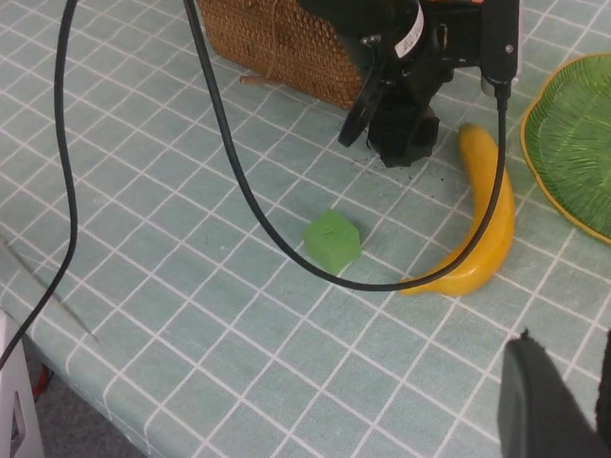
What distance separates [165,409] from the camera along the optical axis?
0.479 metres

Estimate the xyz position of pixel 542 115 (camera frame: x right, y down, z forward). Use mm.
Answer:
(216, -104, 555)

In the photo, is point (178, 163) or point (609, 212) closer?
point (609, 212)

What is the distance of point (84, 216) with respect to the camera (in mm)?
609

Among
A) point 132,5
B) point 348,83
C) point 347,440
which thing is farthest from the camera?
point 132,5

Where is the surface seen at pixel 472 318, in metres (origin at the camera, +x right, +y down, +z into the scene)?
(0.132, 0.071, 0.481)

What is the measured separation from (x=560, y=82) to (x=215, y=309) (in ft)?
1.239

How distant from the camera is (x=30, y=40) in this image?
0.795m

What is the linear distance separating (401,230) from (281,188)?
4.97 inches

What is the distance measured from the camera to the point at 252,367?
0.487 m

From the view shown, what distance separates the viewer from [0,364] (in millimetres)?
545

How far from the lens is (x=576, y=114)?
57.4 centimetres

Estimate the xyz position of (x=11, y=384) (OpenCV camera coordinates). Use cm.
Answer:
(-26.1, 13.9, 56.1)

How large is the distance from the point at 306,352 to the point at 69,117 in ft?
1.324

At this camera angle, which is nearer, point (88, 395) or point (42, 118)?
point (88, 395)

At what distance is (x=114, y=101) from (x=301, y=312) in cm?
35.5

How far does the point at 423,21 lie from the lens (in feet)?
1.387

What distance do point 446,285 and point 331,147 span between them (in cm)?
20.1

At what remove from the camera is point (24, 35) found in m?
0.803

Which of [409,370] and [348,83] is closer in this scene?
[409,370]

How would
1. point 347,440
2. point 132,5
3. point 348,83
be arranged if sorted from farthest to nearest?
point 132,5
point 348,83
point 347,440

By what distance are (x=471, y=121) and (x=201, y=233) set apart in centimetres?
28.3

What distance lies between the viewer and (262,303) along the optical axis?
519 mm
